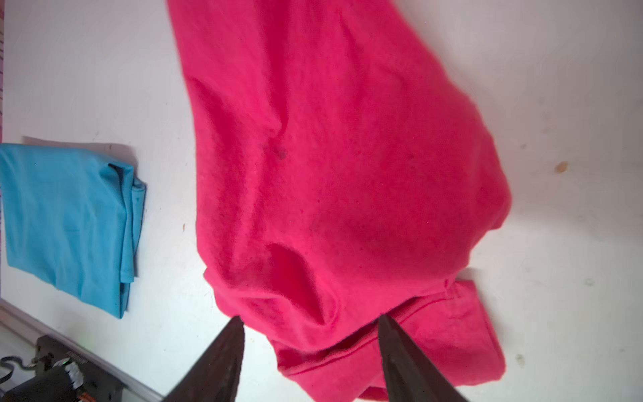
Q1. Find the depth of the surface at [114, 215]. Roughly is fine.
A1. 29 cm

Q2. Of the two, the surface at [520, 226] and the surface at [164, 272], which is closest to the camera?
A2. the surface at [520, 226]

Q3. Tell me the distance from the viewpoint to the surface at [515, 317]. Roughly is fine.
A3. 17 cm

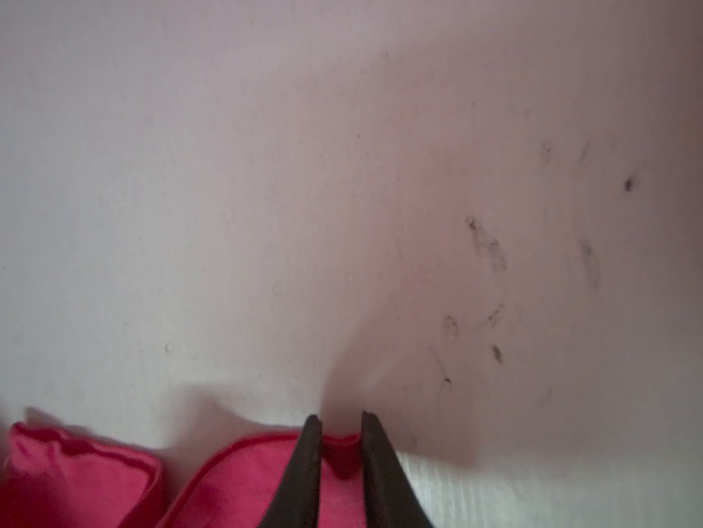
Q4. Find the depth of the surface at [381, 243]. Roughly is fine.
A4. 9 cm

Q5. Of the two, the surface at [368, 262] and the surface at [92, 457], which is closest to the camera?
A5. the surface at [368, 262]

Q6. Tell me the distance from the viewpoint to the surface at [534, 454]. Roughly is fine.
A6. 9 cm

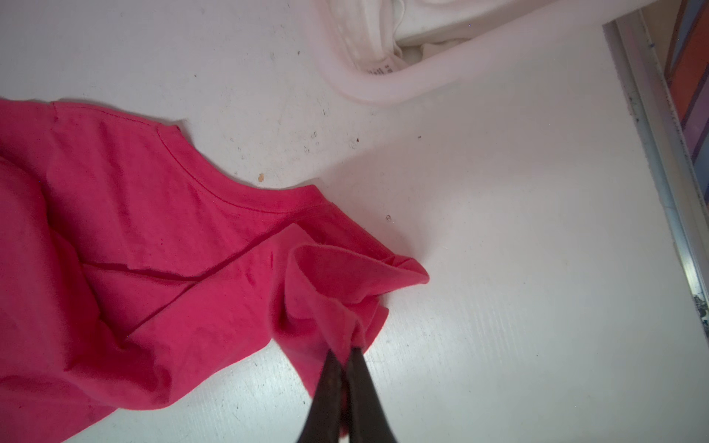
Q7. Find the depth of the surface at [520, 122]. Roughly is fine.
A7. 21 cm

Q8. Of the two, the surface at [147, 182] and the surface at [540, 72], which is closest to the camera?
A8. the surface at [540, 72]

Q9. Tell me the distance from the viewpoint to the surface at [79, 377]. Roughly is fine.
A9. 22 cm

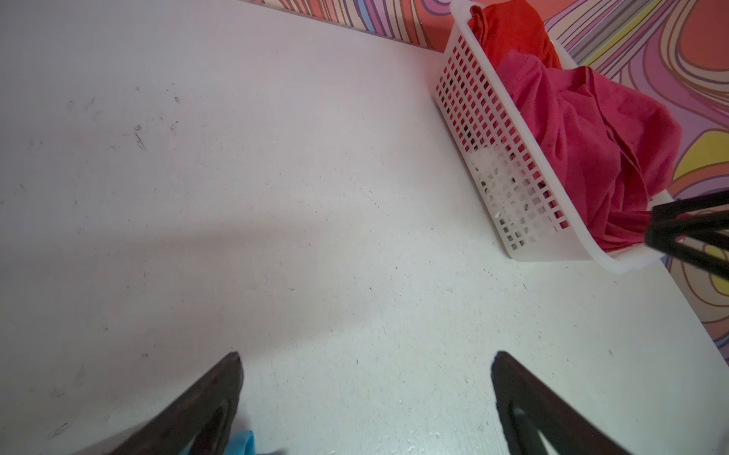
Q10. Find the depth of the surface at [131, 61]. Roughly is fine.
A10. 23 cm

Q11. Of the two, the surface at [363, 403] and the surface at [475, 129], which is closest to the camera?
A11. the surface at [363, 403]

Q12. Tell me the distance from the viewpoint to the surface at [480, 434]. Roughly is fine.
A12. 22 cm

